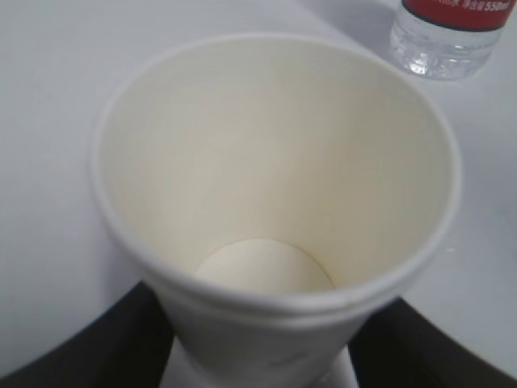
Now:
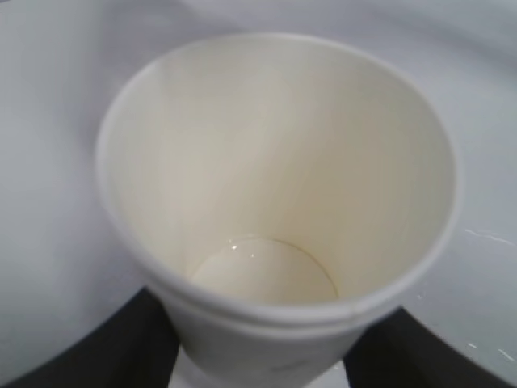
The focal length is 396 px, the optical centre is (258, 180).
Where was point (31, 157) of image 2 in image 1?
[148, 49]
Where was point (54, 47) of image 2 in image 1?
out of view
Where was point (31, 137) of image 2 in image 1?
[150, 37]
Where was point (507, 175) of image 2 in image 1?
out of view
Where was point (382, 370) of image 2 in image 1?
on the gripper
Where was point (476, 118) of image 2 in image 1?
out of view
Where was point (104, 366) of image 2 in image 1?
on the gripper
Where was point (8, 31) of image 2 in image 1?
out of view
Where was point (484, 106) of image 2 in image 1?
out of view
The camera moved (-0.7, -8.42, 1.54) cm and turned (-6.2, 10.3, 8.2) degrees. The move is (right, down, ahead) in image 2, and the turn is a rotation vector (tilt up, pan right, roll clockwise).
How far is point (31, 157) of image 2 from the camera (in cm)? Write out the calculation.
In image 1: (148, 49)
Lens distortion: small
Corrected for the turn = (148, 49) rotated by (6.2, -10.3, -8.2) degrees = (36, 12)
Parallax in y = 12 - 157 = -145 px
Pixels from centre = 12 - 180 = -168 px
Depth = (focal length * move down - pixels from centre * move ahead) / parallax = (396 * (-8.42) - (-168) * 1.54) / (-145) = (-3334.32 - (-258.72)) / (-145) = -3075.6 / (-145) = 21.2 cm
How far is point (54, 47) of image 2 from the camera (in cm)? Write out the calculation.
In image 1: out of view, so can't triangulate
Estimated depth: about 27.4 cm
